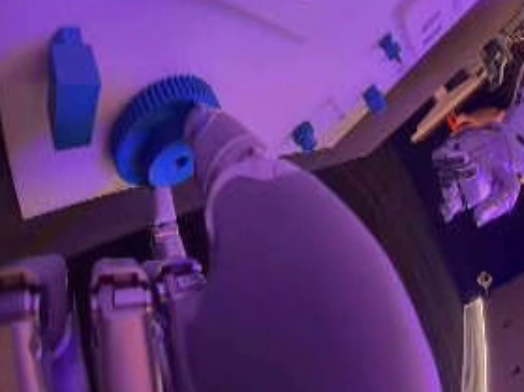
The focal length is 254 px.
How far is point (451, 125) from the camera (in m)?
1.351
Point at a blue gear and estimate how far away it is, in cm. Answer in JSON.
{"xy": [162, 128], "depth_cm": 11.0}
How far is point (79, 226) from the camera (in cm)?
16.6
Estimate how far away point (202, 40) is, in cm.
9.2
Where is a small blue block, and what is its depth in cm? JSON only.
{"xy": [74, 85], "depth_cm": 5.3}
